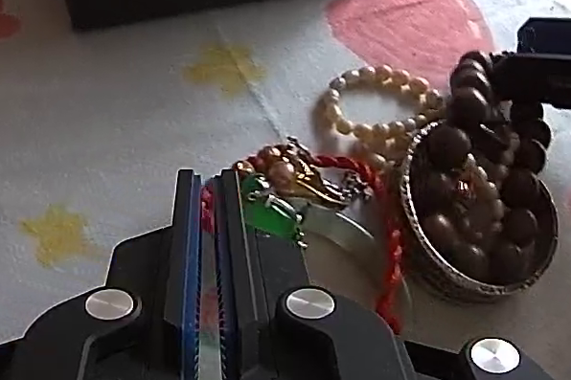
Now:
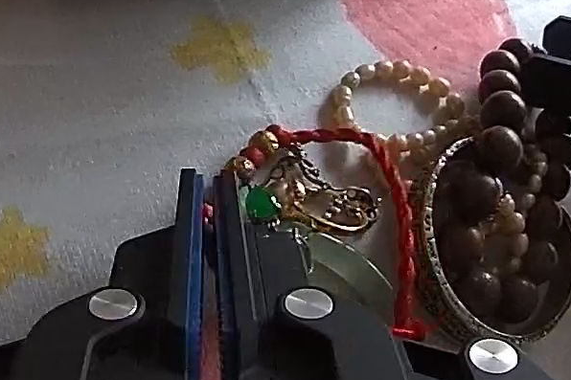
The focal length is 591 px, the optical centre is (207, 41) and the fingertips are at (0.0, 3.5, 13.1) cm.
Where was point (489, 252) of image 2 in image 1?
[473, 219]
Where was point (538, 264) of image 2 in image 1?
[519, 228]
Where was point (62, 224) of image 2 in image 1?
[99, 212]
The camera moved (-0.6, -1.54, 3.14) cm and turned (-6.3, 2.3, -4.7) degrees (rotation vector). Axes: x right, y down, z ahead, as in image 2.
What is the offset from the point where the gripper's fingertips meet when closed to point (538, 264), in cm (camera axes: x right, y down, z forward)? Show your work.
In image 1: (519, 228)
Lens distortion: too large to triangulate
Depth ~ 13.2 cm
Right of the camera ~ 8.9 cm
Down from the camera ~ 6.0 cm
Offset = (right, down, depth) - fingertips = (8.9, 6.0, 13.2) - (0.0, 3.5, 13.1) = (8.9, 2.5, 0.1) cm
Between the fingers? no
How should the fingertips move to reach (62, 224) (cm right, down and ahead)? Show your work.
In image 1: (99, 212)
Lens distortion: large, but it mostly cancels out here
Without the rotation = (99, 212) rotated by (6.3, -2.3, 4.7) degrees = (66, 135)
Parallax in y = 135 - 224 = -89 px
Pixels from centre = 135 - 41 = 94 px
Depth = (focal length * move down - pixels from centre * move ahead) / parallax = (591 * (-1.54) - 94 * 3.14) / (-89) = (-910.14 - 295.16) / (-89) = -1205.3 / (-89) = 13.5 cm
Right of the camera ~ -3.5 cm
Down from the camera ~ 4.4 cm
Offset = (right, down, depth) - fingertips = (-3.5, 4.4, 13.5) - (0.0, 3.5, 13.1) = (-3.5, 0.9, 0.4) cm
Between the fingers? maybe
